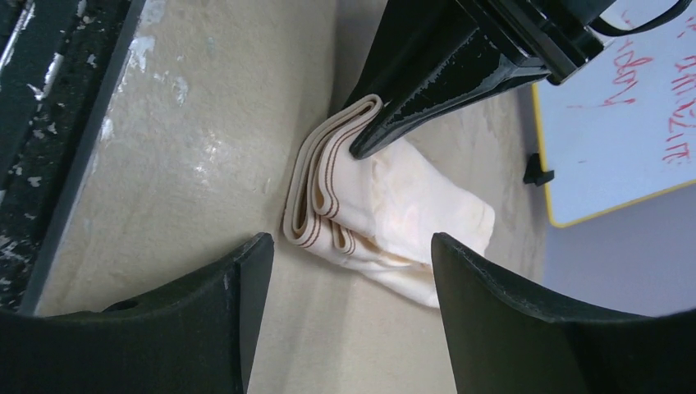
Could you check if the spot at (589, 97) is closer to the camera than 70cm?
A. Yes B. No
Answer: A
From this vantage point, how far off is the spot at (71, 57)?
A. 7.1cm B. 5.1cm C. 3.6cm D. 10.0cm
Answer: D
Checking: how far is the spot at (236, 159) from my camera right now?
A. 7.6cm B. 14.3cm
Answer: B
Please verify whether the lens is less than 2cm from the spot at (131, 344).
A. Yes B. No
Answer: B
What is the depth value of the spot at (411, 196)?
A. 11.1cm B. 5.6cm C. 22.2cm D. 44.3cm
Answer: C
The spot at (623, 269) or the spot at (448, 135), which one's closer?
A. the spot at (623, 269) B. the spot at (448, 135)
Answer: B
